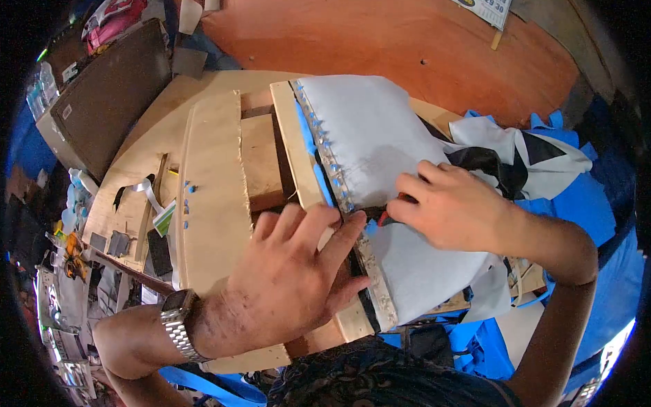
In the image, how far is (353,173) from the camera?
241 mm

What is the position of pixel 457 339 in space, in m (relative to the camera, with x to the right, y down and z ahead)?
(0.960, 1.010, 1.091)

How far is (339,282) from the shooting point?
0.167 metres

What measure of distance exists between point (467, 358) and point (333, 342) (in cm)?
179.8

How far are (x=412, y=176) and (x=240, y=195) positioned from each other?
181mm

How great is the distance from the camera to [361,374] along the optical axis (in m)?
0.314

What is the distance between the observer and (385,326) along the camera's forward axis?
17.1cm

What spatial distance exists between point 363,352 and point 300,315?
0.299 meters

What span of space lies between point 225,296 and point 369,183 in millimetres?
183

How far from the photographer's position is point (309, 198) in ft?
0.754

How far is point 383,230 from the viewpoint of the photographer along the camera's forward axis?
0.674 feet

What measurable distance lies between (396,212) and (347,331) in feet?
0.393

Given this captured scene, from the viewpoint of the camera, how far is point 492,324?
1.073 metres

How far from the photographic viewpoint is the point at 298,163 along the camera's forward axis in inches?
9.91

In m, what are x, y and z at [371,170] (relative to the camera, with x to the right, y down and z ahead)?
(0.054, -0.039, 0.240)

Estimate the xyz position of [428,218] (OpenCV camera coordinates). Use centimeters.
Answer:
(8.9, 1.3, 16.8)

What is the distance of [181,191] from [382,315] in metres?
0.266

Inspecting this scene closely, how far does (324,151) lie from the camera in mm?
256
